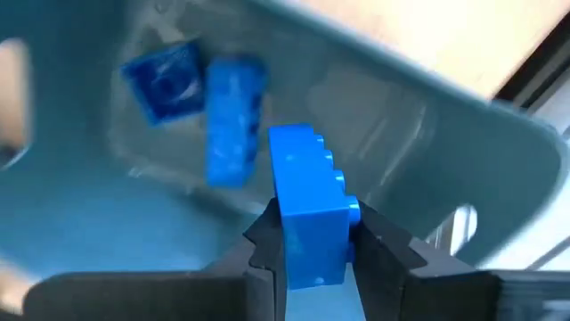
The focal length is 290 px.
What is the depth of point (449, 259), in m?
0.063
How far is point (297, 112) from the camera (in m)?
0.181
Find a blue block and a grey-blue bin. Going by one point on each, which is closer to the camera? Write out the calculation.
Blue block: at (310, 214), depth ≈ 7.8 cm
Grey-blue bin: at (427, 142), depth ≈ 18.1 cm
Depths: 7.8 < 18.1
Closer: blue block
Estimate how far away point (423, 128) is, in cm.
18.5
